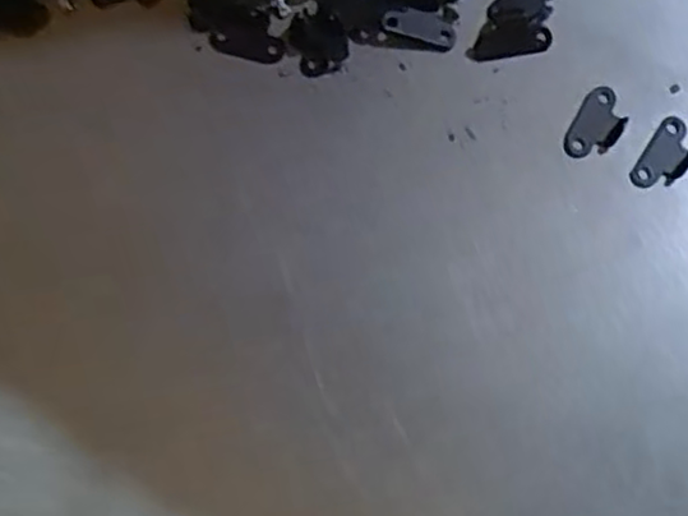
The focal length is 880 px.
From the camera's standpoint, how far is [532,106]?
0.324 meters

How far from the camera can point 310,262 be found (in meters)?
0.320

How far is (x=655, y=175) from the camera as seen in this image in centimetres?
31.5

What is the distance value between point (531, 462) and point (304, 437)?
3.11 inches

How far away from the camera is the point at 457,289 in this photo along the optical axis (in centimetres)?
31.4

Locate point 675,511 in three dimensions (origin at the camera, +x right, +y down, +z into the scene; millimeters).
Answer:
(112, 86, 293)

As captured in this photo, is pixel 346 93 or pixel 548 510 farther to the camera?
pixel 346 93

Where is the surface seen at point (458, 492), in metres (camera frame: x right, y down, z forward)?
(0.039, 0.080, 0.299)

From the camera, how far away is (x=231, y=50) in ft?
1.109

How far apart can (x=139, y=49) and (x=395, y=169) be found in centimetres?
11.1

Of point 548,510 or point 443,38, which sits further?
point 443,38

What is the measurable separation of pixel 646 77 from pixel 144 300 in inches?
8.05

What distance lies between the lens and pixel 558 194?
0.318 m

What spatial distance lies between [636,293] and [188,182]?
0.171 metres

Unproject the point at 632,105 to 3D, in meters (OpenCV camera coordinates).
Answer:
(0.108, -0.057, 0.320)

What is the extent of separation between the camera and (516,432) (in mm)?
302

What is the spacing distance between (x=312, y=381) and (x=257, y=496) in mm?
43

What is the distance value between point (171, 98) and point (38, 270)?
0.081 meters

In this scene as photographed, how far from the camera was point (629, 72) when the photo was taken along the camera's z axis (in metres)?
0.324

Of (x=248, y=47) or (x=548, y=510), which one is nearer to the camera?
(x=548, y=510)

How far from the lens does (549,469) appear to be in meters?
0.299
